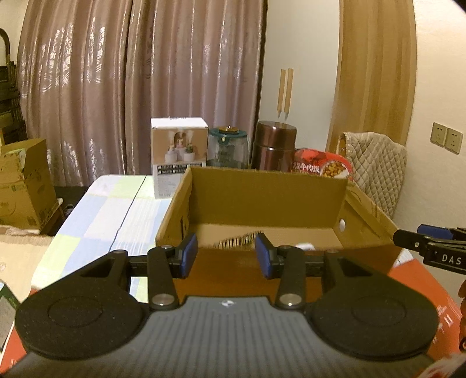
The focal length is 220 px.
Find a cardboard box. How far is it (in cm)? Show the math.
Location: (178, 141)
Edges: (151, 158), (206, 157)
Span in the image = √((206 − 151)² + (158 − 157)²) = 55 px
True span ≈ 13.0 cm
Distance from the camera = focal length × true span / span in the image = 220 × 13.0 / 55 = 52.0 cm
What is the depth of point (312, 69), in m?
0.733
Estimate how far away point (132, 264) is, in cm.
8.9
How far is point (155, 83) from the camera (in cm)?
120.0
